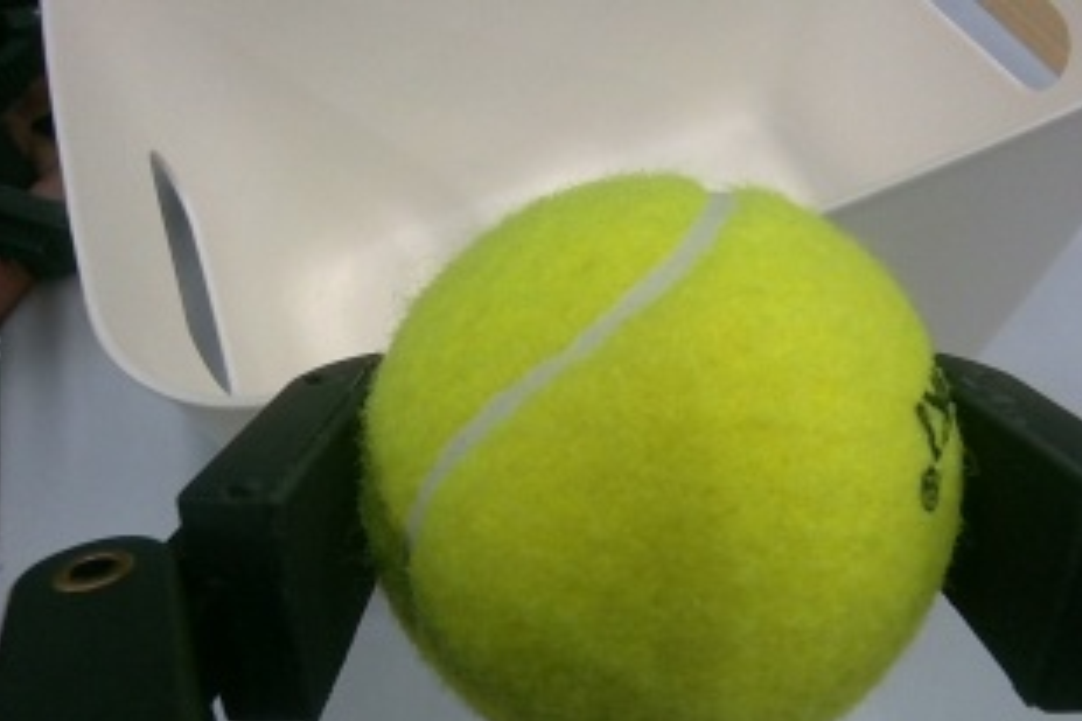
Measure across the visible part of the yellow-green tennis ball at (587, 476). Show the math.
Real size ≈ 6.3 cm
Edges: (369, 476), (957, 476)
Size in pixels = 957 − 369 = 588 px
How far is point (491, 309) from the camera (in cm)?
7.7
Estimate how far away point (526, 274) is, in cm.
7.8
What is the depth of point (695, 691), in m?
0.07
